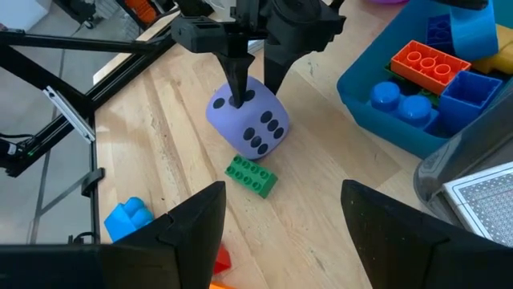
- the small green plastic brick near (250, 175) aperture needed: 32 mm
- width of the die near (252, 125) in scene: 103 mm
